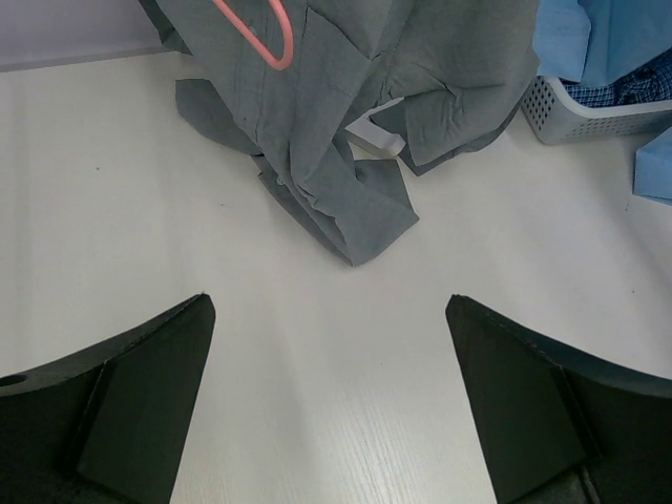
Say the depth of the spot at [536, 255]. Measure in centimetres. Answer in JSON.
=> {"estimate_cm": 50.2}
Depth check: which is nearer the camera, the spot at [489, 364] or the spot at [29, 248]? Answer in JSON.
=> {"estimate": "spot at [489, 364]"}
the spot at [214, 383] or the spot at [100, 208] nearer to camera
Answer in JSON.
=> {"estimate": "spot at [214, 383]"}
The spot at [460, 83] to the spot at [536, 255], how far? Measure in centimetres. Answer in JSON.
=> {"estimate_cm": 25.3}
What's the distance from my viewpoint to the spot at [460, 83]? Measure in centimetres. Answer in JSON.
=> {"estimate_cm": 35.2}
